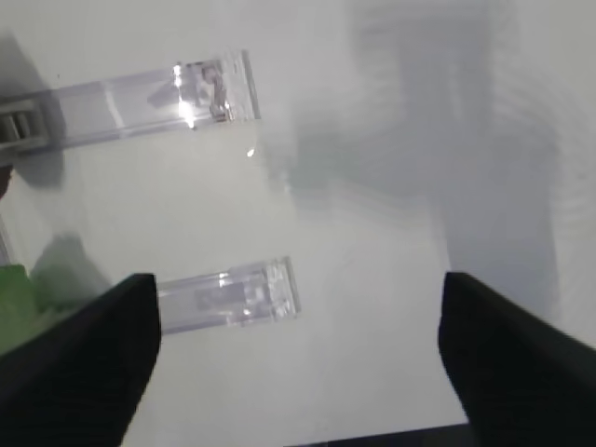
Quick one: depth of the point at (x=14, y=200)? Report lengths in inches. about 10.6 inches
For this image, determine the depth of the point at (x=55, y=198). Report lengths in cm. about 26.9 centimeters
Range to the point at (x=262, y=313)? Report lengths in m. about 0.285 meters
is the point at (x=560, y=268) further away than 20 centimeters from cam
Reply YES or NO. YES
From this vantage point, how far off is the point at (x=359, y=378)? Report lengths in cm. about 29.4 centimeters
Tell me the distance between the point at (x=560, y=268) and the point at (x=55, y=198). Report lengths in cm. about 30.3 centimeters
